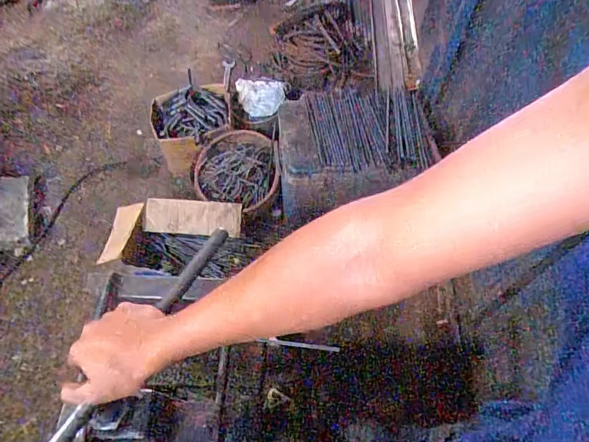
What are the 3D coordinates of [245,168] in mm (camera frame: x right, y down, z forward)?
(-175, -187, 1528)

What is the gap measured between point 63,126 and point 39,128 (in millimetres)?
94

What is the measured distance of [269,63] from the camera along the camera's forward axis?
2.385 metres

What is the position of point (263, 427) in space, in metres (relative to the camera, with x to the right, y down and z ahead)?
(-0.043, 0.289, 0.596)

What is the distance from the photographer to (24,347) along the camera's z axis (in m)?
1.416

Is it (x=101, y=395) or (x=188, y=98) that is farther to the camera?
(x=188, y=98)

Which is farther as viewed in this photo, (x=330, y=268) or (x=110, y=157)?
(x=110, y=157)

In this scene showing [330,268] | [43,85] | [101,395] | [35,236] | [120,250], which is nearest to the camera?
[330,268]

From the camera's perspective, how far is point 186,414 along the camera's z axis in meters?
0.578

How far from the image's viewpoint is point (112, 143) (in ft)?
6.566

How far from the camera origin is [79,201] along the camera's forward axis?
1.710 m

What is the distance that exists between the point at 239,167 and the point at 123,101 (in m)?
1.031

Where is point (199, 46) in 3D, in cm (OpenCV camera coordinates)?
(-54.1, -99.8, 243.4)

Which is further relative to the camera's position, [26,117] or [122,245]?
[26,117]

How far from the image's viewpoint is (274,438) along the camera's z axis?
594 millimetres

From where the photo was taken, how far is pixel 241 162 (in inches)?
59.79

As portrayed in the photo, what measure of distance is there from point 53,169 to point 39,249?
0.451 meters

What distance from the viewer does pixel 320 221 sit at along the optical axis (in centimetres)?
34.6

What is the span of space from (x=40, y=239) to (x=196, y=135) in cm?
71.1

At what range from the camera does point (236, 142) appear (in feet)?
5.278

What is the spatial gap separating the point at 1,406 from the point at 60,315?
12.67 inches

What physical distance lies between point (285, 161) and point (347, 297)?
3.500 ft

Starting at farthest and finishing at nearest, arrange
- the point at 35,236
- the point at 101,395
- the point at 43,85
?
1. the point at 43,85
2. the point at 35,236
3. the point at 101,395
